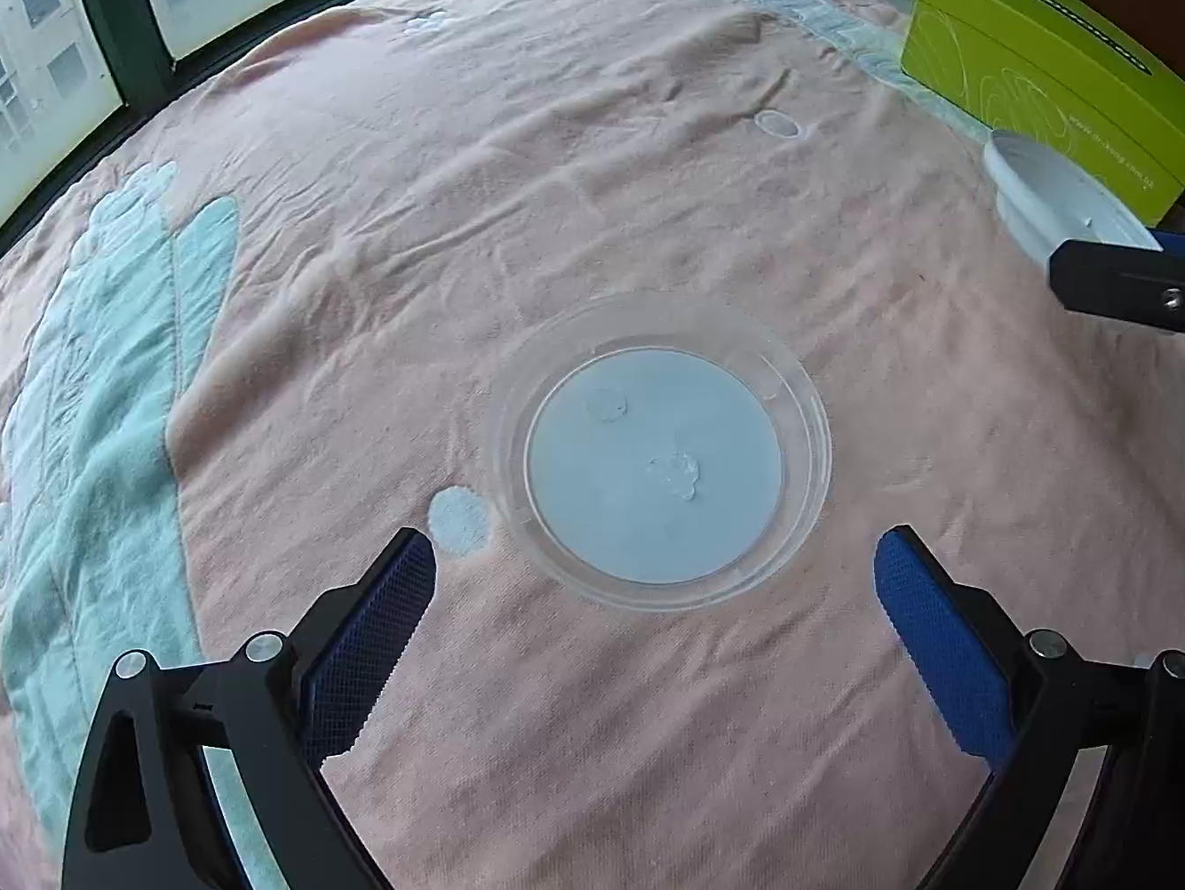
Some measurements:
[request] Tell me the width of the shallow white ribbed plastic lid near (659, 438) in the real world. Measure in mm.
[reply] Approx. 104 mm.
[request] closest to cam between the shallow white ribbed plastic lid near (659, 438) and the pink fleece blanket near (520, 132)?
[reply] The shallow white ribbed plastic lid.
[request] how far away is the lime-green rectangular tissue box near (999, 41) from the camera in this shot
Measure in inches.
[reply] Approx. 9 in.
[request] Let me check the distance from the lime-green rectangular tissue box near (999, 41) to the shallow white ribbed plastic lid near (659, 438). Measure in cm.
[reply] Approx. 31 cm.
